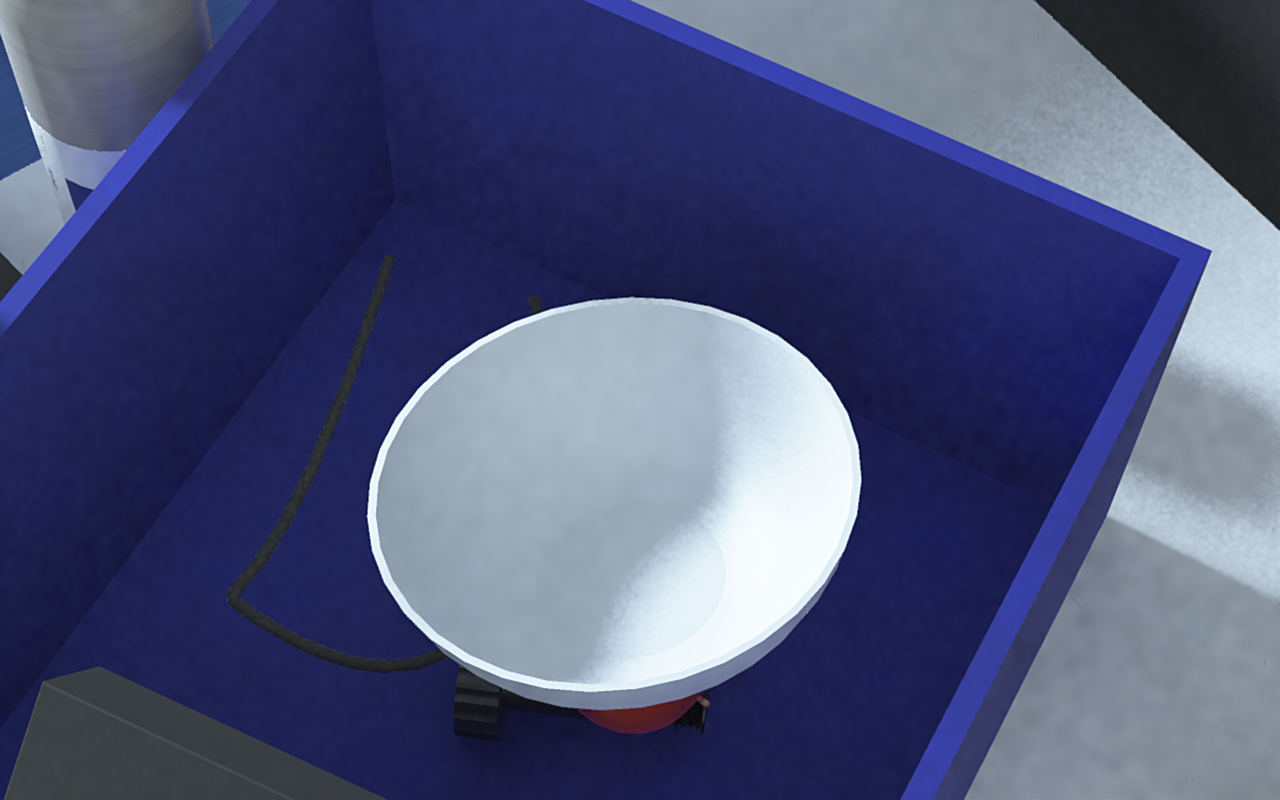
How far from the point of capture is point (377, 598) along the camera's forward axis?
3.517ft

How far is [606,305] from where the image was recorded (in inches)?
36.62

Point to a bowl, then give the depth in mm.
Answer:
[615,501], 945 mm

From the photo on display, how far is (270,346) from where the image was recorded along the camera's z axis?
3.691ft

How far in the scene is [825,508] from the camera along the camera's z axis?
89.0cm

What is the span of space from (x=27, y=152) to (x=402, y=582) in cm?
84.0

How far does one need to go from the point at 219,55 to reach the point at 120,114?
0.205 feet

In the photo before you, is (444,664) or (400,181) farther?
(400,181)

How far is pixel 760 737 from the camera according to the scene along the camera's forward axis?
1.040 meters

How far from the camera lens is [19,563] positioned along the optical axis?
0.982m

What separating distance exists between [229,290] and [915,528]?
337mm

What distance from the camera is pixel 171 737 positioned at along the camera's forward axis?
0.784 meters

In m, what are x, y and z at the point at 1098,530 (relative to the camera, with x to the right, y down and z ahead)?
(0.215, 0.061, 1.091)

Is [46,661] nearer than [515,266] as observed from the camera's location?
Yes

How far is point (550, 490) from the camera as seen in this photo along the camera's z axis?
0.946 metres

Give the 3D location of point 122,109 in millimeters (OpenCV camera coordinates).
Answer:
(-220, -124, 990)

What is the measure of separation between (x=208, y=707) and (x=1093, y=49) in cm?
65.2

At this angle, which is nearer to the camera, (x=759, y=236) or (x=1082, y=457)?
(x=1082, y=457)
